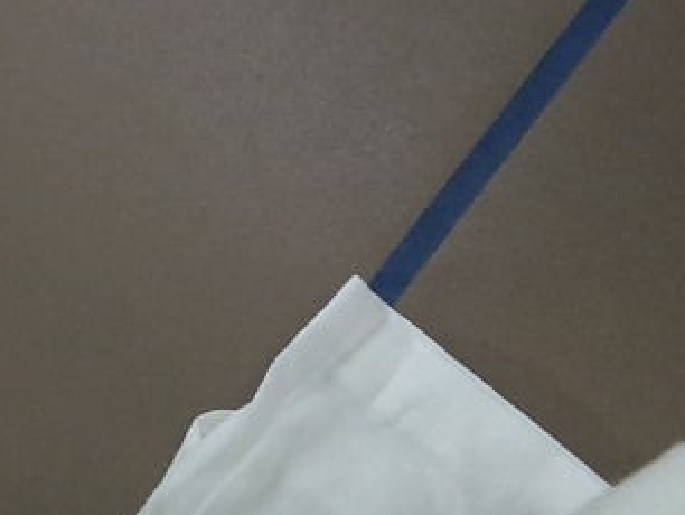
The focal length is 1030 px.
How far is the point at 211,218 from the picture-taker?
31.5cm

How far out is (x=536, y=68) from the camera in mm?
302

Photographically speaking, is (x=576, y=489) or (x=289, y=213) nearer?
(x=576, y=489)

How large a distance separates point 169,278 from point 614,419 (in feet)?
0.44

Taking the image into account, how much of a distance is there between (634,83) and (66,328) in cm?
18.3

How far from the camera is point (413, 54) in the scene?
1.034 ft

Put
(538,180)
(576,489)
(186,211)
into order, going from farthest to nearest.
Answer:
(186,211) → (538,180) → (576,489)

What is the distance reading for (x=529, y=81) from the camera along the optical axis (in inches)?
11.83

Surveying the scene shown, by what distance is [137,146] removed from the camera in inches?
13.10

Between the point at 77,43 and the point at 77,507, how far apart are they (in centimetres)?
15.9

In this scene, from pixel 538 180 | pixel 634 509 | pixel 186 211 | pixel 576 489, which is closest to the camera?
pixel 634 509

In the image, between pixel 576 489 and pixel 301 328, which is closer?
pixel 576 489

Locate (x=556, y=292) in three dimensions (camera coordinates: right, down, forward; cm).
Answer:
(5.6, 0.9, 27.7)

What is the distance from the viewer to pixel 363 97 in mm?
315

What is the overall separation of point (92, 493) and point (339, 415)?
0.255 ft

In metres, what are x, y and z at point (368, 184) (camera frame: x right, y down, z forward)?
(0.007, -0.021, 0.304)

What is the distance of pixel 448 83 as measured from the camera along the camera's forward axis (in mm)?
308

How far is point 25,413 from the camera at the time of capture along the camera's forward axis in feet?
1.02

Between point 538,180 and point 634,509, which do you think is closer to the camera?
point 634,509

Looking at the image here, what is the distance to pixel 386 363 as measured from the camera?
0.908 ft

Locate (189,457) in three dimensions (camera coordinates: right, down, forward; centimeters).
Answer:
(-4.2, 5.5, 28.2)

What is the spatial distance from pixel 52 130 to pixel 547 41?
0.540 ft

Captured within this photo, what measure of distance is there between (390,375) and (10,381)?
12.2 cm
